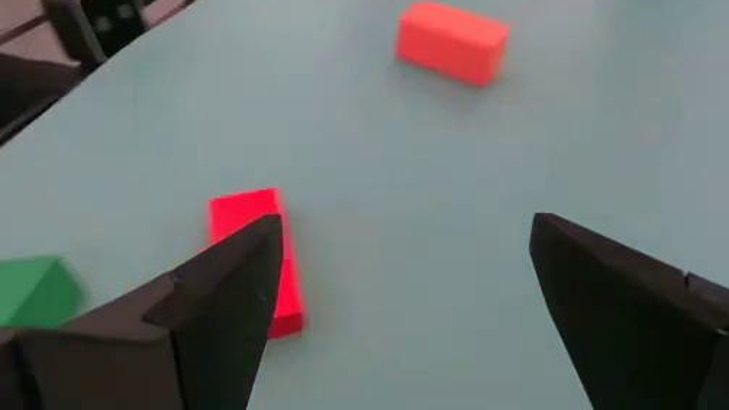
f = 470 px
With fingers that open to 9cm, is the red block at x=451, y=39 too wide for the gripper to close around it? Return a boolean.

False

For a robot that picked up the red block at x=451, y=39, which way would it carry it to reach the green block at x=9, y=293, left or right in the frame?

left

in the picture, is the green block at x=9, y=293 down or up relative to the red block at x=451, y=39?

down

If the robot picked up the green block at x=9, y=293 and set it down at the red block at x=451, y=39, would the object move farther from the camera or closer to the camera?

farther

